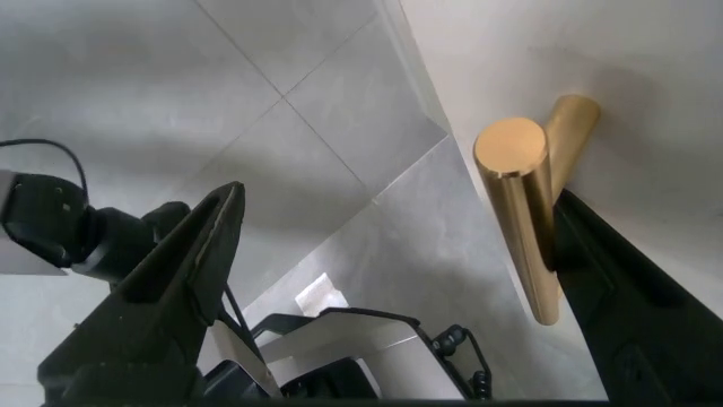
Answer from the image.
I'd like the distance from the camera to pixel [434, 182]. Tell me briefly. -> The distance between the lens and pixel [434, 182] is 799 millimeters.
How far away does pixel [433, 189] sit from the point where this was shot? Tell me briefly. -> The range from the camera to pixel [433, 189] is 796 millimeters.
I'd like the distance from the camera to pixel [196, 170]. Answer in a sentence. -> The estimated depth of pixel [196, 170] from the camera is 637 millimeters.
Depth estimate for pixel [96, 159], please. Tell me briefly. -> The scene depth at pixel [96, 159] is 555 millimeters.
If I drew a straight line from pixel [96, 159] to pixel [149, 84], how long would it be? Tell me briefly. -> The estimated distance from pixel [149, 84] to pixel [96, 159] is 152 millimeters.
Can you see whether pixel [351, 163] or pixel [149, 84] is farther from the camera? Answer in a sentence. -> Between pixel [351, 163] and pixel [149, 84], the one lying at greater depth is pixel [351, 163].
